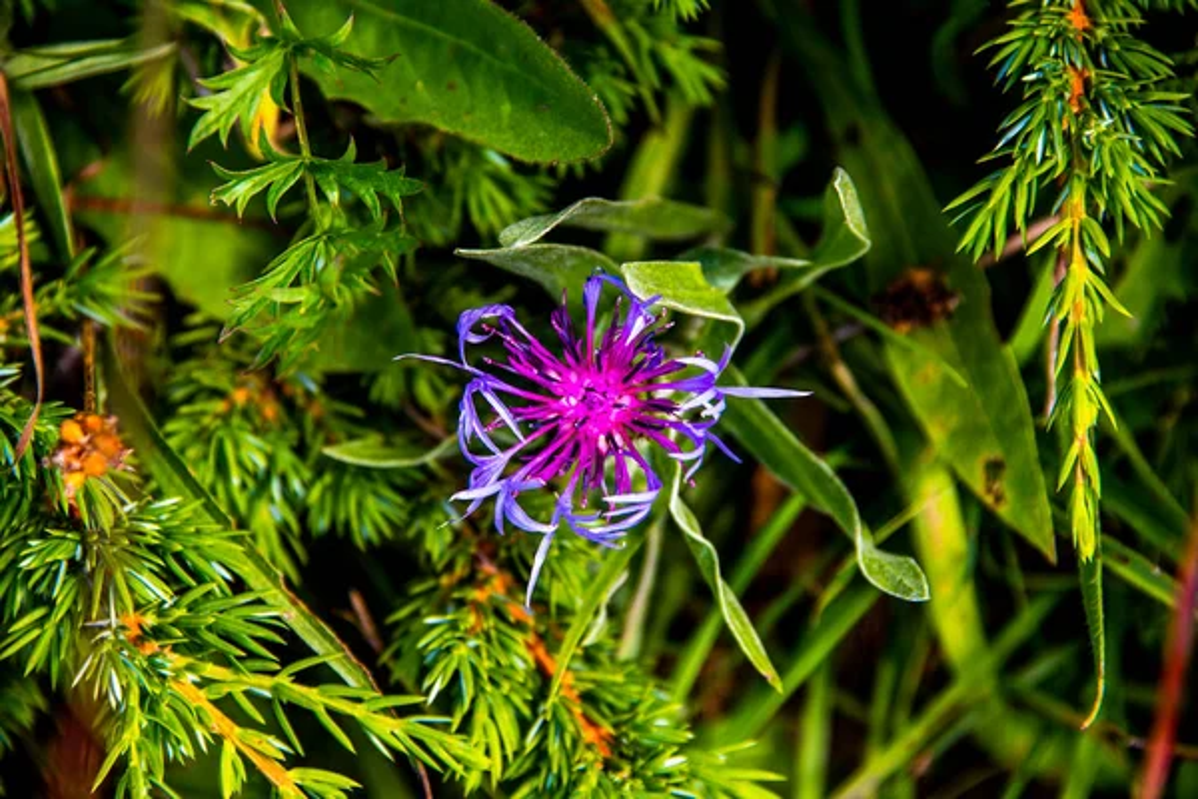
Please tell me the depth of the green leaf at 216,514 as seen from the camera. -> Maybe 24.0 centimeters.
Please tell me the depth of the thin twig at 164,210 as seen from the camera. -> Maybe 26.0 centimeters.
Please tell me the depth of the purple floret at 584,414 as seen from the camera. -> Maybe 23.0 centimeters.
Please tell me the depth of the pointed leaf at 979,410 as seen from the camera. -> Maybe 25.6 centimeters.
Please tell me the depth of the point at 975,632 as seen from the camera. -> Maybe 28.3 centimeters.
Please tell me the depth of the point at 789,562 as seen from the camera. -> Maybe 29.7 centimeters.
